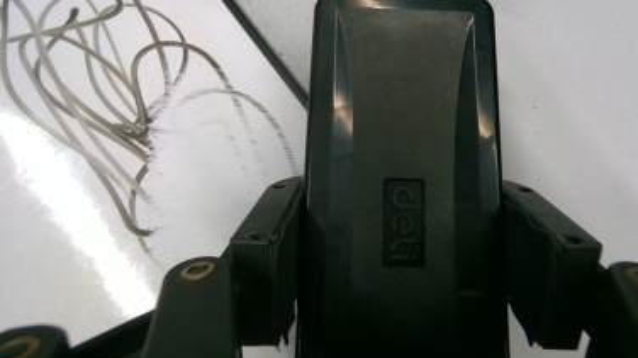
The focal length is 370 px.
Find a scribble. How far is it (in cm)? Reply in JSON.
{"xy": [100, 123], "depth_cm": 11.2}
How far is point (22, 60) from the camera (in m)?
0.112
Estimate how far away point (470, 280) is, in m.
0.076
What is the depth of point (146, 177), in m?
0.110
